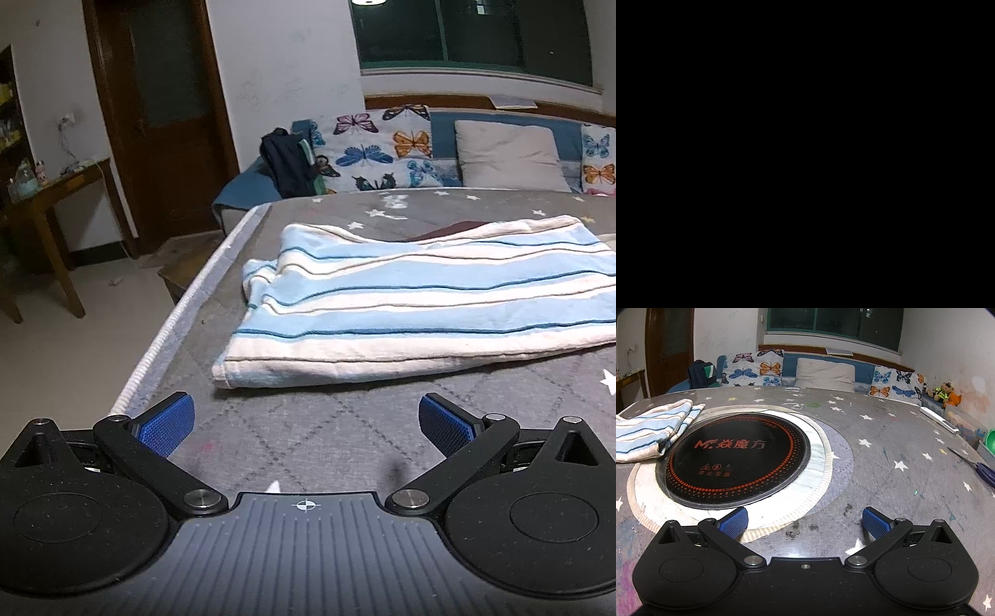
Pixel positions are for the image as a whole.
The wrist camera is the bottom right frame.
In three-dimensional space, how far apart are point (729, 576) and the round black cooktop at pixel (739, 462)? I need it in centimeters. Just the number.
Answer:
18.3
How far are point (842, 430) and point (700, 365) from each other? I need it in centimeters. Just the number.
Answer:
136.8
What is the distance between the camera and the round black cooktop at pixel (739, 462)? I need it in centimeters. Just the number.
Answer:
21.4
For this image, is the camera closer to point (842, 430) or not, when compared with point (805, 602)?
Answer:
no
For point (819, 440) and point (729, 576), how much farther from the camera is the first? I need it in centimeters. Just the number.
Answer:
22.3
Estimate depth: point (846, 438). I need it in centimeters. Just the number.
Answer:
28.6
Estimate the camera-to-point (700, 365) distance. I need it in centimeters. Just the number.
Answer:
100.8
